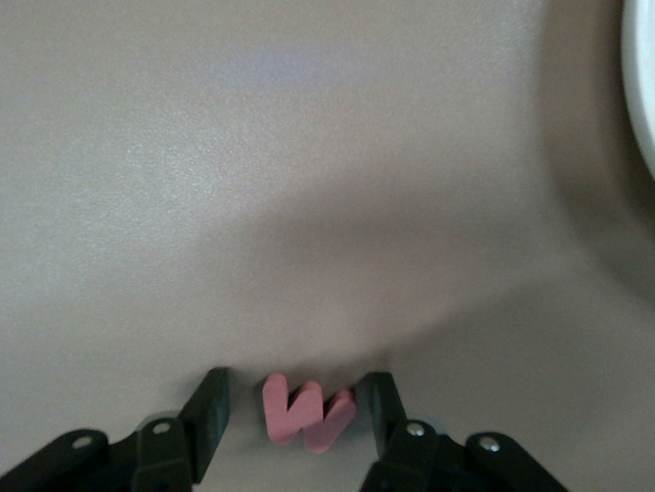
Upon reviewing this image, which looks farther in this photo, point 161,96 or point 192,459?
point 161,96

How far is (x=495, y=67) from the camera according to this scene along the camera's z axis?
0.140 metres

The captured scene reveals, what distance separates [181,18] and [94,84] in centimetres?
3.9

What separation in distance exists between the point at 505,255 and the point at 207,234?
0.367 ft

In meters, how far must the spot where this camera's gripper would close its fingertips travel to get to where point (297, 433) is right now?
0.016

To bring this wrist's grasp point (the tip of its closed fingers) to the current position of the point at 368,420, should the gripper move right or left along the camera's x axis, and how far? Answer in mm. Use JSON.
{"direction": "right", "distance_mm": 26}

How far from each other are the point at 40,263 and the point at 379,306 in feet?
0.425

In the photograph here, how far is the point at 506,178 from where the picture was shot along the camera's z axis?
5.71 inches

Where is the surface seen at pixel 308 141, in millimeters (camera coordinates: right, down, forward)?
(-8, -38, 144)

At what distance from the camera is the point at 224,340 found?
152mm

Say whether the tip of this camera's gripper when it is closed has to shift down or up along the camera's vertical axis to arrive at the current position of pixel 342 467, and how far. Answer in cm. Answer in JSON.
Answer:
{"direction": "down", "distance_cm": 2.9}

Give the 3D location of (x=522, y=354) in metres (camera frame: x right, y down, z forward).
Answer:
(0.075, 0.041, 0.153)

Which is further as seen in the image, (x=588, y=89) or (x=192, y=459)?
(x=588, y=89)

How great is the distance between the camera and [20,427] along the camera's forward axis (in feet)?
0.512

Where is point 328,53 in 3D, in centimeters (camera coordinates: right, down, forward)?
(-0.1, -6.9, 14.0)

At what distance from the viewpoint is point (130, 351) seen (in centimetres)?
15.3

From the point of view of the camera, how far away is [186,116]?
0.468 feet

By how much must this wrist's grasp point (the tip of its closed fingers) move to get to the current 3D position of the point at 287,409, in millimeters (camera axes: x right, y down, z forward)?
(-5, 1, -15)

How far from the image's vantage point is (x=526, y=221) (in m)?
0.147

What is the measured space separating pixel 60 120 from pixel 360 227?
116 millimetres

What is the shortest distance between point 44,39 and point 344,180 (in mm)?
118

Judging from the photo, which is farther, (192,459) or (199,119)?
(199,119)

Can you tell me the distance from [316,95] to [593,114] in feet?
0.327

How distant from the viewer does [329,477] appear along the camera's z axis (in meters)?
0.159

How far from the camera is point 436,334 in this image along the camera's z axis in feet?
0.499
